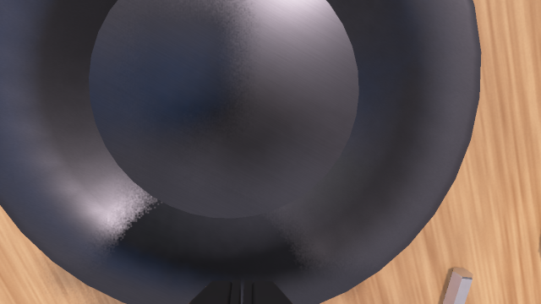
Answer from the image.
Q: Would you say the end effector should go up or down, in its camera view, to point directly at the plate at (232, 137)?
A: up
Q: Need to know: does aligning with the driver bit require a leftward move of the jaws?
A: no
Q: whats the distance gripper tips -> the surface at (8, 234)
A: 124 millimeters
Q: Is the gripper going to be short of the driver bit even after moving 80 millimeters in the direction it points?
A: no
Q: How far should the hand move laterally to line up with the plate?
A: 6 millimeters left
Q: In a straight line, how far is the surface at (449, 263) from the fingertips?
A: 120 millimeters
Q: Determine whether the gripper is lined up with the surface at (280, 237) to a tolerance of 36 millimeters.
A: yes
